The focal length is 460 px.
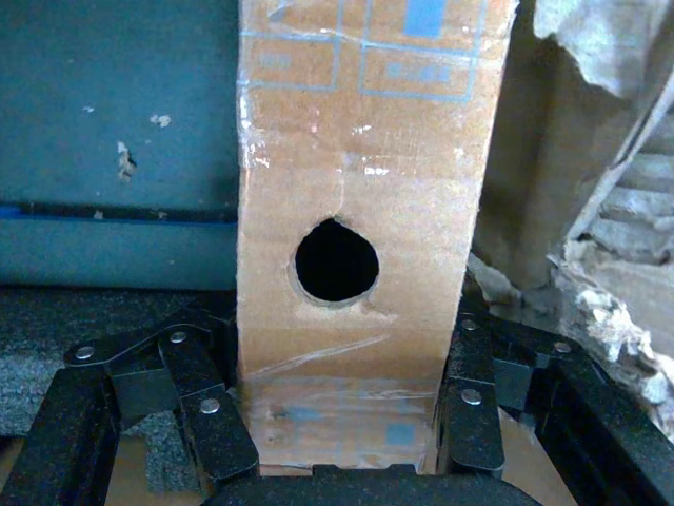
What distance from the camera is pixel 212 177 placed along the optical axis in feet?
0.856

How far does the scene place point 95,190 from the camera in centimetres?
25.4

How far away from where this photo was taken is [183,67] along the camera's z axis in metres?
0.244

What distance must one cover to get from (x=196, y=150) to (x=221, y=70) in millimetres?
46

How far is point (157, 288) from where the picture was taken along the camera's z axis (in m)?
0.254

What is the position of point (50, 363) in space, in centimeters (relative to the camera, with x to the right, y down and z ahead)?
(-12.2, 4.7, 18.6)

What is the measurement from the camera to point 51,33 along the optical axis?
9.15 inches

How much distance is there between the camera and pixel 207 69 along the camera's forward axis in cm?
24.6

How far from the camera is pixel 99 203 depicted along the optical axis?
0.256 meters

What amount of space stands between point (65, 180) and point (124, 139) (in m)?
0.042

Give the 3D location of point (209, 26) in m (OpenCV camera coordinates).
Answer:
(-0.068, -0.120, 0.241)

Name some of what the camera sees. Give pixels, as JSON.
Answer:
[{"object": "box", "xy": [350, 158]}]

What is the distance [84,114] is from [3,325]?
0.118 m

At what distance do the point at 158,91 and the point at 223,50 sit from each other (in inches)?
1.66

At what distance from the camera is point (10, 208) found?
0.251m
